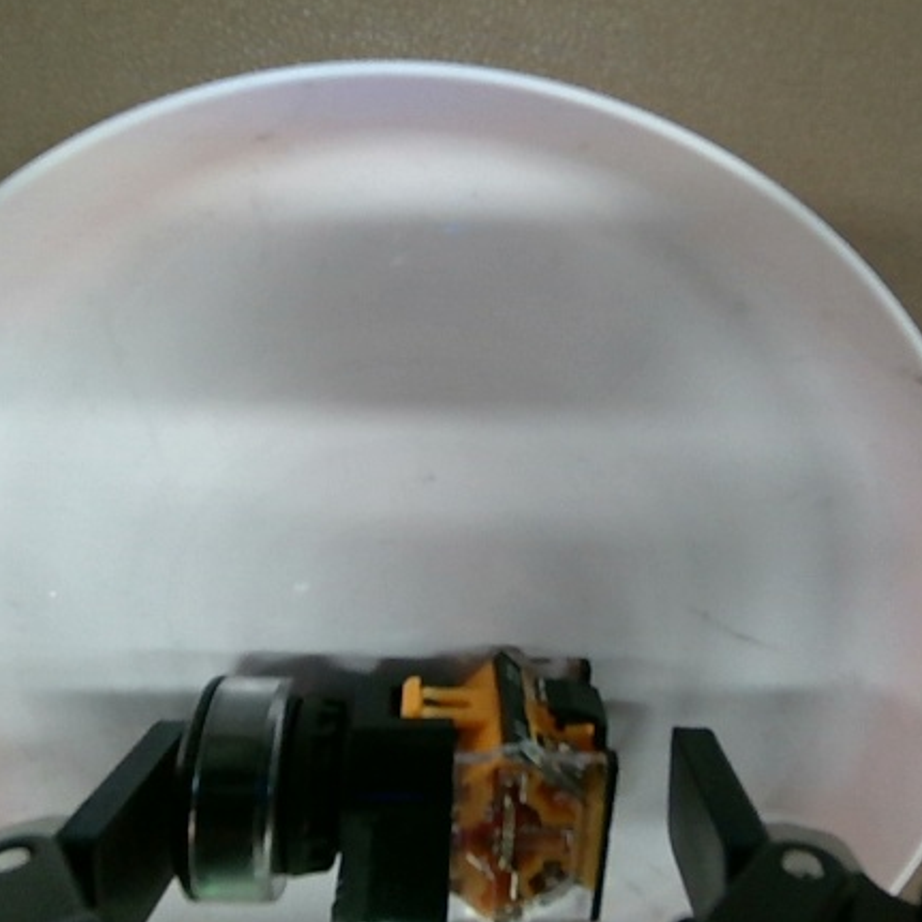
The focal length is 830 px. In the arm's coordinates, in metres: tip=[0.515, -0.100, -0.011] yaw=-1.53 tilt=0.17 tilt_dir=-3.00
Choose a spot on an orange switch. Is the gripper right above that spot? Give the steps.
Orange switch: pixel (448, 820)
Going straight down, the gripper lands at: (442, 749)
Error right in the picture ≈ 0.003 m
Error up in the picture ≈ 0.013 m (measured in the arm's xy plane; from this camera angle, the point appears below the landing spot)
Picture right, in the arm's axes = (cos(yaw), sin(yaw)) = (cos(-1.53), sin(-1.53)) = (0.041, -0.999)
Picture up, in the arm's axes = (-sin(yaw), cos(yaw)) = (0.999, 0.041)
Move = error right · picture right + error up · picture up = 0.003 · (0.041, -0.999) + 0.013 · (0.999, 0.041) = (0.013, -0.002) m
Target = tip + move = (0.515, -0.100) + (0.013, -0.002) = (0.528, -0.102) m
Distance to move = √(0.013² + (-0.002)²) = 0.013 m
Lined up (within 0.02 m)? 0.013 < 0.02, so yes
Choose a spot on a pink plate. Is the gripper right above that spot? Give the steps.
Pink plate: pixel (405, 360)
Going straight down, the gripper lands at: (442, 749)
Error right in the picture ≈ -0.004 m
Error up in the picture ≈ 0.079 m
Picture right, in the arm's axes = (cos(yaw), sin(yaw)) = (cos(-1.53), sin(-1.53)) = (0.041, -0.999)
Picture up, in the arm's axes = (-sin(yaw), cos(yaw)) = (0.999, 0.041)
Move = error right · picture right + error up · picture up = -0.004 · (0.041, -0.999) + 0.079 · (0.999, 0.041) = (0.079, 0.007) m
Target = tip + move = (0.515, -0.100) + (0.079, 0.007) = (0.594, -0.093) m
Distance to move = √(0.079² + 0.007²) = 0.079 m
Lined up (within 0.02 m)? 0.079 ≥ 0.02, so no
